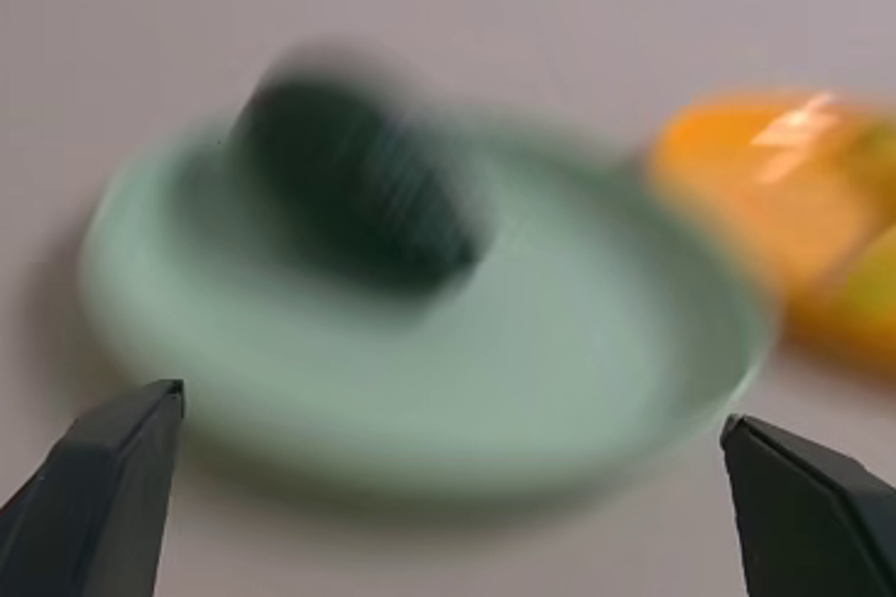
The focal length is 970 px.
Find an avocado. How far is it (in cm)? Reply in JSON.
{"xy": [358, 172], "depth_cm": 26.8}
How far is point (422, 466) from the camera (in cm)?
22.3
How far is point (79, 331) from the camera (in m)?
0.26
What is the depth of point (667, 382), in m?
0.26
